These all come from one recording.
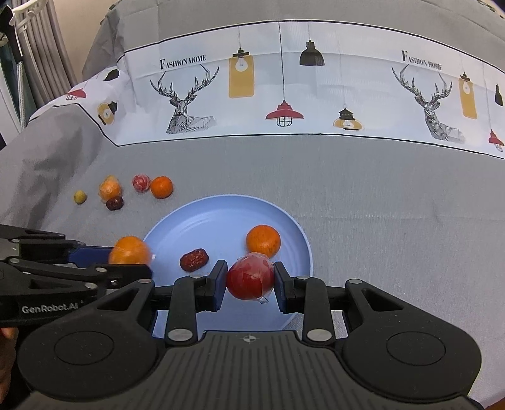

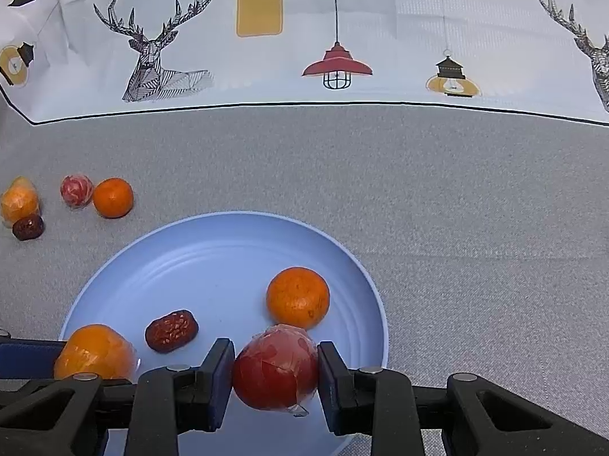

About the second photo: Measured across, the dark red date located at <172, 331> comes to 0.022 m.
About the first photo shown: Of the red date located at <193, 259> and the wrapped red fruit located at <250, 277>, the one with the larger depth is the red date.
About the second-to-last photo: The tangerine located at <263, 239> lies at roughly 0.251 m from the camera.
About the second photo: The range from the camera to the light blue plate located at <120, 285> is 0.288 m.
